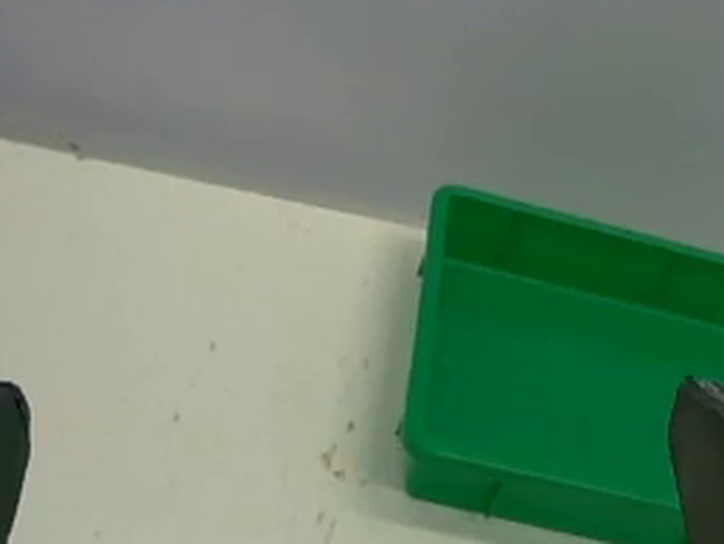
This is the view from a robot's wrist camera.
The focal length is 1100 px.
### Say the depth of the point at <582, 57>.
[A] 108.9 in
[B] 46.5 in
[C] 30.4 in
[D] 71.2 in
C

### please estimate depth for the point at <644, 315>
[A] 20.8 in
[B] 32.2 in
B

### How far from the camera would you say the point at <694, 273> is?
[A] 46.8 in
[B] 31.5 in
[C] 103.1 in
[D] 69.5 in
B

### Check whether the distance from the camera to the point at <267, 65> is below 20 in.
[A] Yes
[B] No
B

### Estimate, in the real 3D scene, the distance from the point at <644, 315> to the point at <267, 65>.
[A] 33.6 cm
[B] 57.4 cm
A

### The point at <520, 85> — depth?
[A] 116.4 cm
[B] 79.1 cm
B

